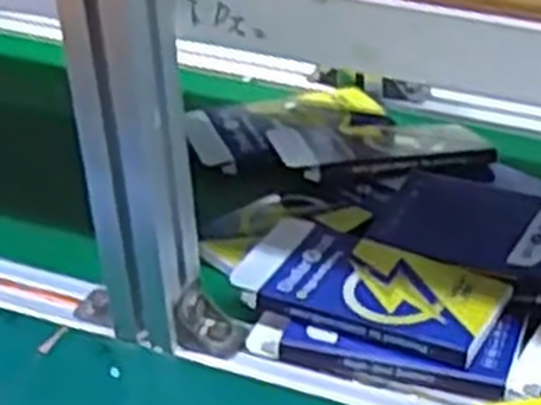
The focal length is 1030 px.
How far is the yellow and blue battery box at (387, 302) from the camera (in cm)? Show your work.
Edge pixels: (246, 252), (496, 325)
Real size ~ 15.6 cm
Size in pixels = sqrt((496 - 246)**2 + (325 - 252)**2) = 260 px
Distance from the camera = focal length * real size / size in pixels = 1030 * 15.6 / 260 = 61.8 cm
